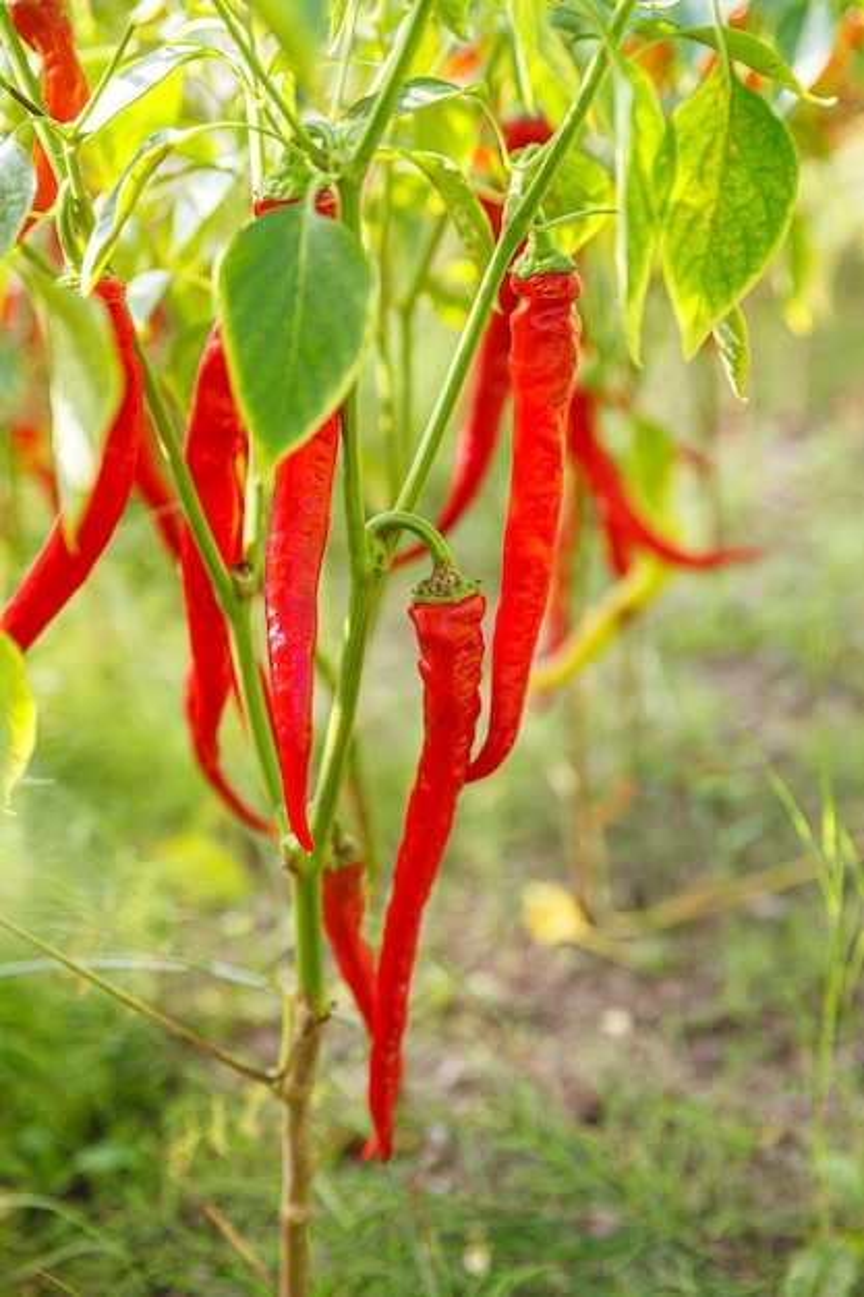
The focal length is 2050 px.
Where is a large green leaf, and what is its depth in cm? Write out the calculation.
Pixel: (635, 193)
Edges: (635, 67), (637, 363)
Apparent size = √((637 − 635)² + (363 − 67)²) = 296 px
Actual size ≈ 6.6 cm
Depth = focal length × actual size ÷ apparent size = 2050 × 6.6 ÷ 296 = 45.7 cm
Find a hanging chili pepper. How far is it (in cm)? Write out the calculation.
Pixel: (299, 595)
Edges: (305, 850), (324, 191)
Apparent size = √((324 − 305)² + (850 − 191)²) = 659 px
Actual size ≈ 17.0 cm
Depth = focal length × actual size ÷ apparent size = 2050 × 17.0 ÷ 659 = 52.9 cm
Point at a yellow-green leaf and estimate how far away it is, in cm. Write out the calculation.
Pixel: (722, 199)
Edges: (688, 359), (738, 79)
Apparent size = √((738 − 688)² + (359 − 79)²) = 284 px
Actual size ≈ 6.7 cm
Depth = focal length × actual size ÷ apparent size = 2050 × 6.7 ÷ 284 = 48.4 cm
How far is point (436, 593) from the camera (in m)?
0.547
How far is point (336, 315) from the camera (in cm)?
43.6
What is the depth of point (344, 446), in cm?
53.1
